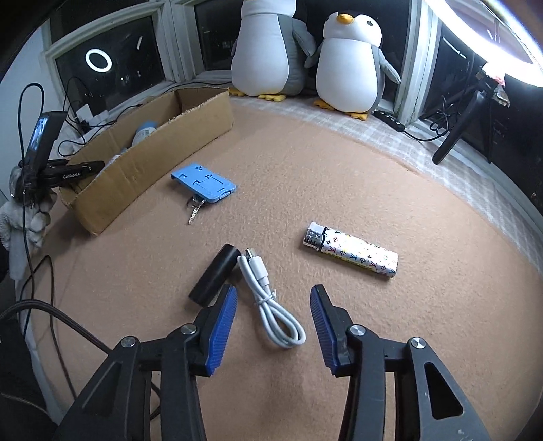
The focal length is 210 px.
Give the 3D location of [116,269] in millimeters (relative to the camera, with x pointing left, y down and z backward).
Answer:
(158, 34, -168)

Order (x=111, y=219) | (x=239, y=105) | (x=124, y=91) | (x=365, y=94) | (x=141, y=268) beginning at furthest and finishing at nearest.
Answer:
(x=124, y=91), (x=239, y=105), (x=365, y=94), (x=111, y=219), (x=141, y=268)

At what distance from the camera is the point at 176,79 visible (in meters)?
0.548

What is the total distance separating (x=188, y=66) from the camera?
1.698 feet

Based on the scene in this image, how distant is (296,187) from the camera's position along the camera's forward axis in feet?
0.704

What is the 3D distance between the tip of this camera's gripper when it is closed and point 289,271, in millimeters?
38

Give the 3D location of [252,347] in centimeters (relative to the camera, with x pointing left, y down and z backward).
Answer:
(1.4, 7.8, -13.2)

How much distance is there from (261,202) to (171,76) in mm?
737

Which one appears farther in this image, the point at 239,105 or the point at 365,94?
the point at 239,105

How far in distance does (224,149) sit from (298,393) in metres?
0.281

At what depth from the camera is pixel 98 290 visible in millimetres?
155

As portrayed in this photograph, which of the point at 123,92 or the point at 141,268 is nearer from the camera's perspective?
the point at 141,268

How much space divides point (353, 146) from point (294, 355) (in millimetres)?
262

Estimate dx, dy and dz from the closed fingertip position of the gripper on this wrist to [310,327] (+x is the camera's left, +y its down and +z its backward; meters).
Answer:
(-0.026, 0.029, -0.009)

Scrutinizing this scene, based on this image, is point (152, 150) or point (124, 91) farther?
point (124, 91)

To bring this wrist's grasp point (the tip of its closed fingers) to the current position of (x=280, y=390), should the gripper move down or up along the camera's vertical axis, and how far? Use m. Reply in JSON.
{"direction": "down", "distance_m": 0.068}

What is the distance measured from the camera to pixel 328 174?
0.734ft

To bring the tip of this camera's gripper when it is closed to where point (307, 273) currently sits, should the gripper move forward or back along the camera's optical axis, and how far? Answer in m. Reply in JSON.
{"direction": "forward", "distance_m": 0.032}

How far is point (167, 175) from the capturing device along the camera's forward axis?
0.238 metres

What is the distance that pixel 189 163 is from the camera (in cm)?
24.9

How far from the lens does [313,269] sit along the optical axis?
0.535ft

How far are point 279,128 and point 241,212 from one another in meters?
0.172

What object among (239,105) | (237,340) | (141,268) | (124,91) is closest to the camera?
(237,340)

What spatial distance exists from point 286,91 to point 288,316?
0.408 metres

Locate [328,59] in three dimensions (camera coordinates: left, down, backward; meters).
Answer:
(-0.095, -0.301, -0.254)

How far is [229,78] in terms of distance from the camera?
499 mm

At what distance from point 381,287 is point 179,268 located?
0.171 m
